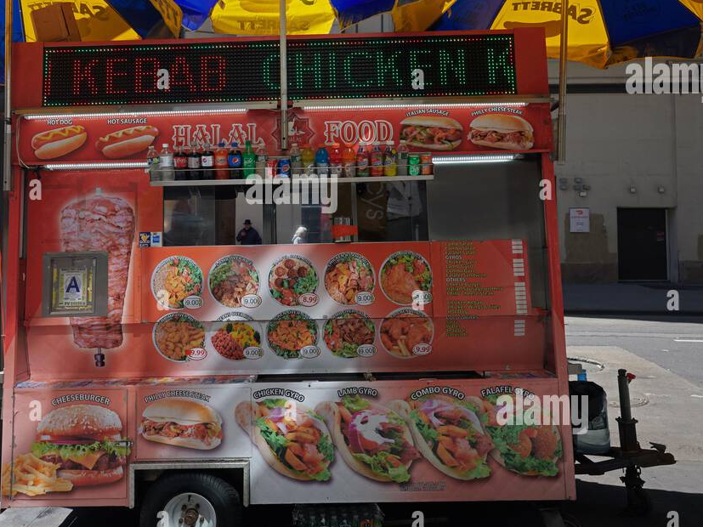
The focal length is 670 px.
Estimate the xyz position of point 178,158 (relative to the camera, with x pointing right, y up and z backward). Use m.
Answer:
(-1.13, 0.69, -4.24)

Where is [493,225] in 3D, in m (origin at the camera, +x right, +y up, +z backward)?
(0.97, 0.26, -4.68)

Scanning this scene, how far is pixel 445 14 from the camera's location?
5.83 metres

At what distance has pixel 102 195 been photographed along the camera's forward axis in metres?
4.39

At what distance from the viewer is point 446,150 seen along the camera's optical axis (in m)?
4.45

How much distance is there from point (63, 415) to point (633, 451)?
12.9 ft

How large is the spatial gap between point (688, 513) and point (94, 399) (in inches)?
172

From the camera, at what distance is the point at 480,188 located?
4.70m

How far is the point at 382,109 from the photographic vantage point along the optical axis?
446 centimetres

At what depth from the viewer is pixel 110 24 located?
5.35 meters

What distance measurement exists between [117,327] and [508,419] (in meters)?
2.61

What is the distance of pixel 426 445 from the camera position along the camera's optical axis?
14.0ft

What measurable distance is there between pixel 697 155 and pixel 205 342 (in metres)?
20.8

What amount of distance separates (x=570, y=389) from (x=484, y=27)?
3149 mm

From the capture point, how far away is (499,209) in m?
4.70

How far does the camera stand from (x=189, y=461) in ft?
13.5

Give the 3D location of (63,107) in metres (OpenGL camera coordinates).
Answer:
(-1.91, 1.03, -4.22)

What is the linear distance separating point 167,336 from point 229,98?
64.8 inches
